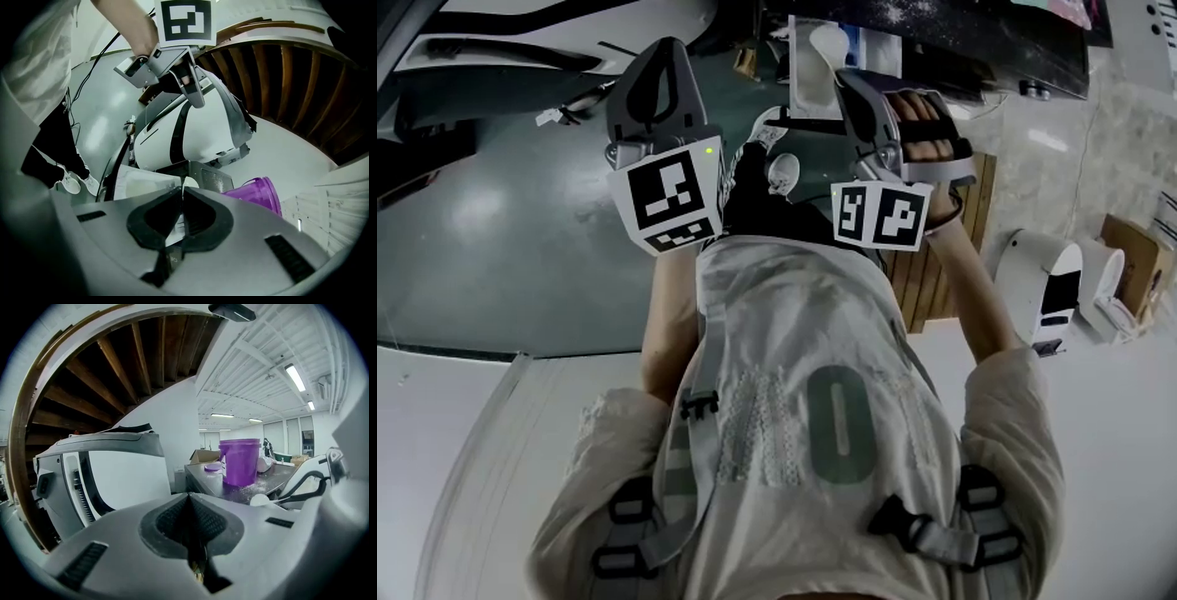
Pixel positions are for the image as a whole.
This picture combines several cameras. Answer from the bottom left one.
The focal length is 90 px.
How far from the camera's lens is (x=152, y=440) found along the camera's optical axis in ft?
1.118

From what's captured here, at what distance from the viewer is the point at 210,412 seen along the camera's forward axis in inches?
144.28

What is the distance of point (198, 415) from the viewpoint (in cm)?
167.6

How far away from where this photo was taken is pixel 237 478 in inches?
10.72

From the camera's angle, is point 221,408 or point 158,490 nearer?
point 158,490

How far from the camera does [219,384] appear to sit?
190.6 centimetres

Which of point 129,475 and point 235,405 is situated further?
point 235,405

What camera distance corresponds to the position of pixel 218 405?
3025 mm

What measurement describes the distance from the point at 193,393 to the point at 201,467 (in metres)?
1.635

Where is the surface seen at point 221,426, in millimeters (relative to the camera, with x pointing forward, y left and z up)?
(4468, -1919, 1329)

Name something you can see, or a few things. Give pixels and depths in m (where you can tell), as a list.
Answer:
- wooden spiral stair (116,362)
- cardboard box (203,456): 1.189 m
- white washing machine (110,474): 0.207 m
- purple detergent bucket (239,461): 0.263 m

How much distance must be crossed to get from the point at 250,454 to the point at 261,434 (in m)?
5.718

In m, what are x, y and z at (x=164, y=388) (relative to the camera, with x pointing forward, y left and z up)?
(1.363, 0.395, 1.135)

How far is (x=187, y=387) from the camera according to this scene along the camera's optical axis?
1523 mm

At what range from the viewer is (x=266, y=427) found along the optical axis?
155.59 inches

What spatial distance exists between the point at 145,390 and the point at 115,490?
1504 millimetres

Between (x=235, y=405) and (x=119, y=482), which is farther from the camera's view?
(x=235, y=405)

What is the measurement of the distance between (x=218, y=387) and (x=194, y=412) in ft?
4.188
